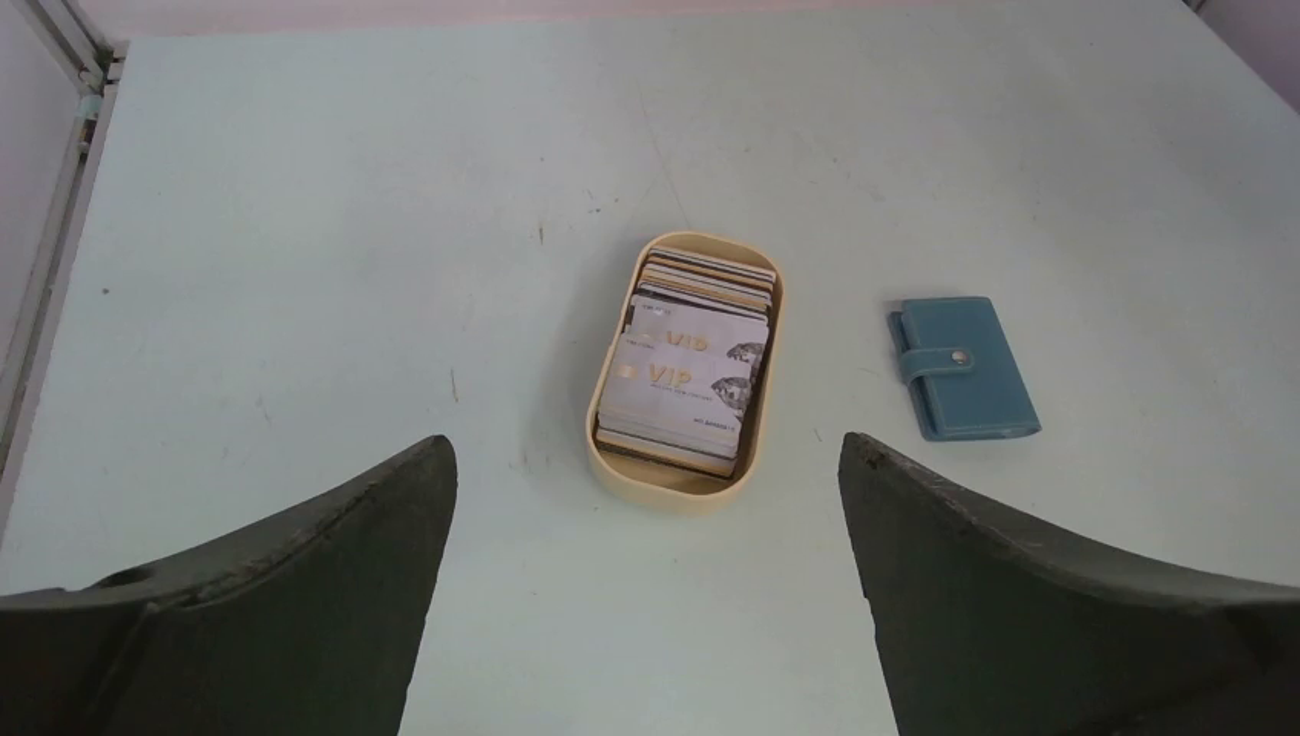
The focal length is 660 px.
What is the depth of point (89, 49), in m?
0.555
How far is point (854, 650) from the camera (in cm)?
37.1
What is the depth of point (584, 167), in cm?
53.4
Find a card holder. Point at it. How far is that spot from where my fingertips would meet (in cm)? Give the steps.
Where the fingertips would meet: at (646, 449), depth ~ 14.9 cm
Card holder: at (958, 371), depth ~ 44.2 cm
Forward = object depth - fingertip depth = 44.2 - 14.9 = 29.3 cm
Right of the fingertips ~ 20.7 cm
Down from the fingertips ~ -1.7 cm
Distance = sqrt(forward**2 + right**2 + down**2) = sqrt(29.3**2 + 20.7**2 + (-1.7)**2) = 35.9 cm
